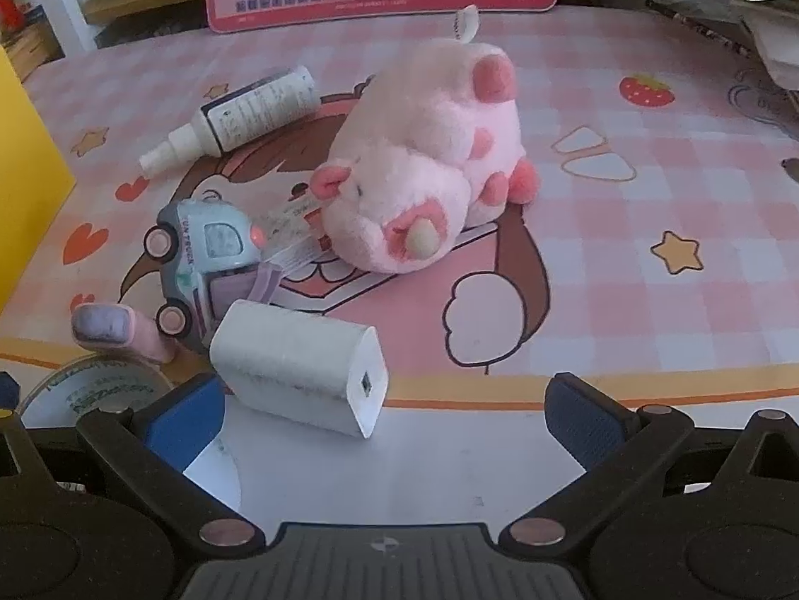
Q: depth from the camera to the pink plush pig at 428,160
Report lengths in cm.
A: Approximately 20.3 cm.
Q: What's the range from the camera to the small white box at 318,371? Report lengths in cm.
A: Close to 15.9 cm.
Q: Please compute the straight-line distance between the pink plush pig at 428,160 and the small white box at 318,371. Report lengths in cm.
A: I get 9.3 cm.
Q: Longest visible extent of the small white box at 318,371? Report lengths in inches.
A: My estimate is 2.5 in.
